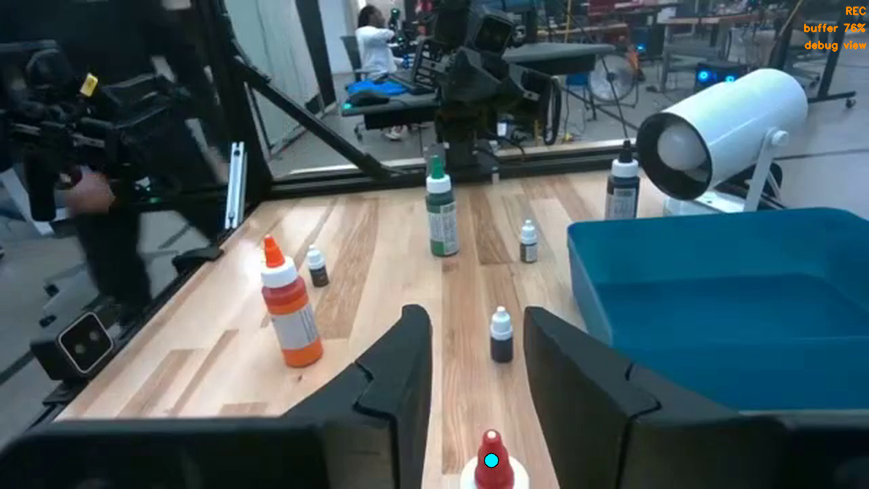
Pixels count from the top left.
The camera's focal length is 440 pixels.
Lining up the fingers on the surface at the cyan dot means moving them 1.0 centimeters to the right and 7.4 centimeters down.
